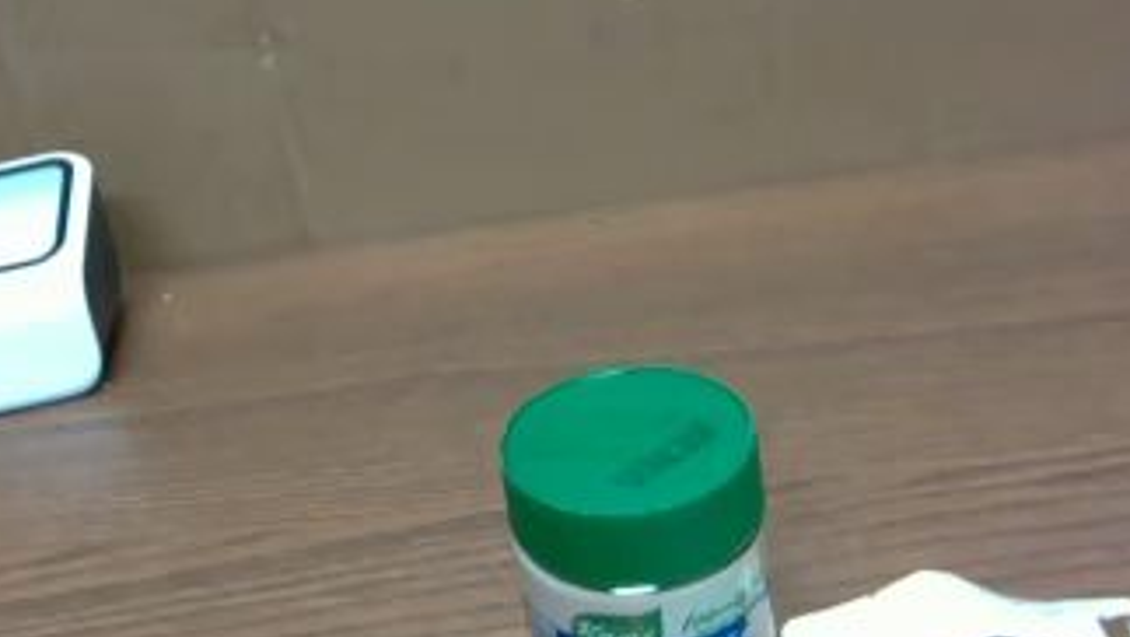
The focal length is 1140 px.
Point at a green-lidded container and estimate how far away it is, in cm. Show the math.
Pixel: (634, 449)
Edges: (522, 574), (761, 545)
Size in the image = √((761 − 522)² + (574 − 545)²) = 241 px
Real size ≈ 5.9 cm
Distance = focal length × real size ÷ size in the image = 1140 × 5.9 ÷ 241 = 27.9 cm
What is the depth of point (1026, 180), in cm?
54.1
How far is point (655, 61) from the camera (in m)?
0.576
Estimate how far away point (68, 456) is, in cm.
49.9
